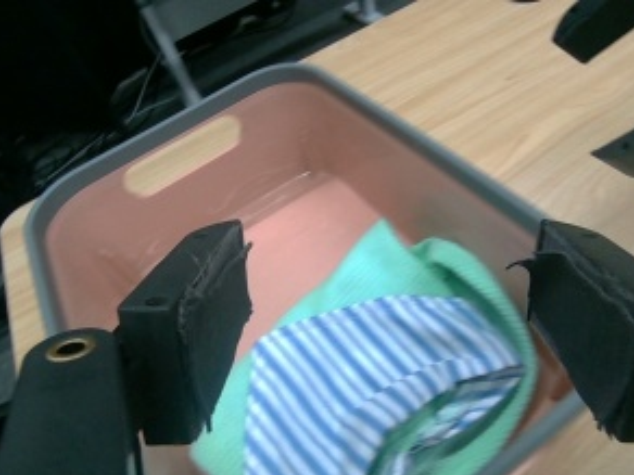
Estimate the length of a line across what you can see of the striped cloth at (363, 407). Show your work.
Actual span ≈ 11.2 cm
Opposite edges: (250, 407), (489, 407)
Span in pixels = 489 − 250 = 239 px
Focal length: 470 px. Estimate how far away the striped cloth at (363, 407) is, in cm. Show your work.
Distance from the camera = focal length × actual span / span in pixels = 470 × 11.2 / 239 = 22.0 cm
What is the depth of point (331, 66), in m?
0.469
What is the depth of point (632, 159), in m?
0.155
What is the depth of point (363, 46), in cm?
48.0
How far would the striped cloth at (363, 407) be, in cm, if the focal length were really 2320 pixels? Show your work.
Distance from the camera = focal length × actual span / span in pixels = 2320 × 11.2 / 239 = 108.7 cm
